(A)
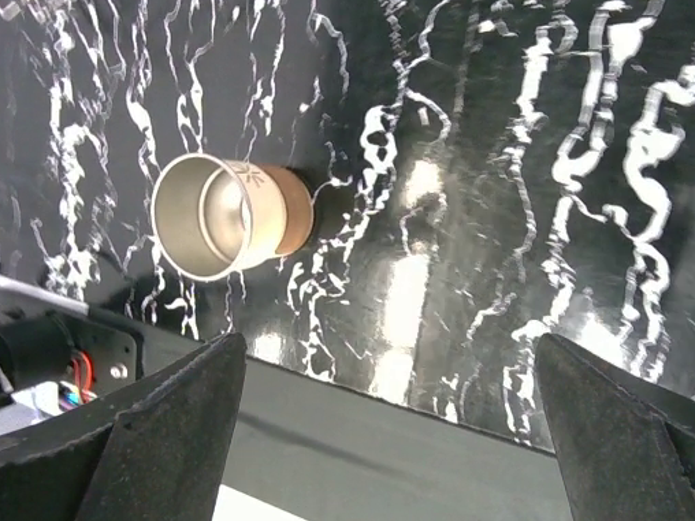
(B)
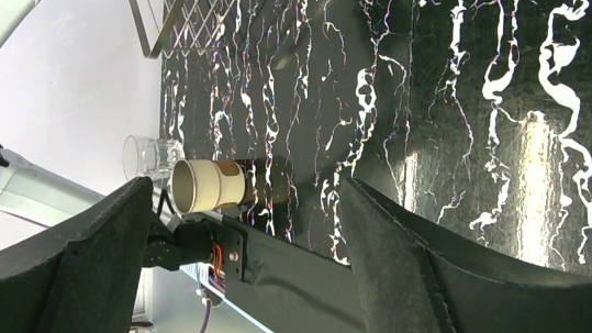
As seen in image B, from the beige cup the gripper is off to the right.
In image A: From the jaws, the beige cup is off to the left as seen in the photo.
